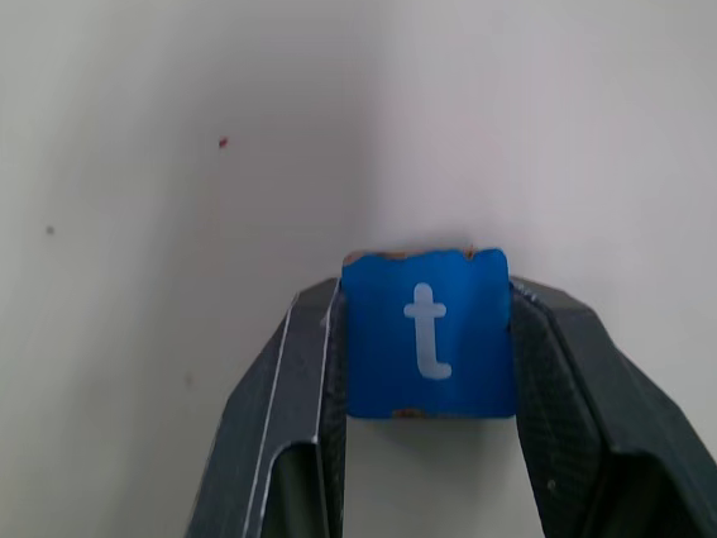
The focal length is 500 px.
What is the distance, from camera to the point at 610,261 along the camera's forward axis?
0.108 metres

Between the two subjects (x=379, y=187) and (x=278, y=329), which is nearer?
(x=278, y=329)

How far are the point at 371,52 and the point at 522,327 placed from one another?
2.96 inches

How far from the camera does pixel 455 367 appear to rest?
0.091m

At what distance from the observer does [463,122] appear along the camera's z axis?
0.377 feet

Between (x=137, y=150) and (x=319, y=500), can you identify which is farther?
(x=137, y=150)

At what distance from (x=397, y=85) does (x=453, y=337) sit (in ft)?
0.203

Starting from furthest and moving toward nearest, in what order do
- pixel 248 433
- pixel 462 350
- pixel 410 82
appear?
pixel 410 82
pixel 462 350
pixel 248 433

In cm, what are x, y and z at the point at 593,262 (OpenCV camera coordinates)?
(5.0, -0.1, 10.8)

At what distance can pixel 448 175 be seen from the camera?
11.2 centimetres

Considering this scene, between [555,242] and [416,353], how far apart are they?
4.2cm

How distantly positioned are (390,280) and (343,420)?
1.07 inches

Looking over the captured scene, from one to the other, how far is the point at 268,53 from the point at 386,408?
0.086 meters

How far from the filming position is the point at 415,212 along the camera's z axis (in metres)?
0.111

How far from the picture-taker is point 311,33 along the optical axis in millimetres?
120

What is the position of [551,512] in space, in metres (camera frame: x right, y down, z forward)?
(0.027, 0.034, 0.071)

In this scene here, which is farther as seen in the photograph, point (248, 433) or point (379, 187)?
point (379, 187)

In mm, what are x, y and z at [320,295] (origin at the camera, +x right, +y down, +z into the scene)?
(-7, 5, 87)

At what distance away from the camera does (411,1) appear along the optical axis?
123mm

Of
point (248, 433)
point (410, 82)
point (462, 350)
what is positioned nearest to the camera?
point (248, 433)

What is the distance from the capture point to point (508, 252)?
0.109 m

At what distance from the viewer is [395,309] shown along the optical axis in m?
0.092
